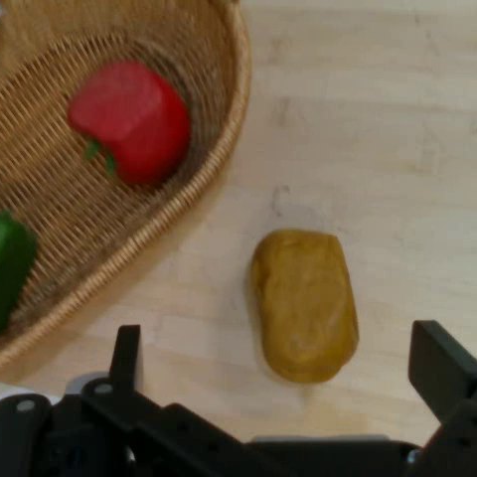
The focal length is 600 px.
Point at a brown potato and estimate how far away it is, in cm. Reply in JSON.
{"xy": [303, 303], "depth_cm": 33.4}
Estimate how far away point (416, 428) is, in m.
0.342
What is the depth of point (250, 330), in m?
0.382
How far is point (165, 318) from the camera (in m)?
0.398
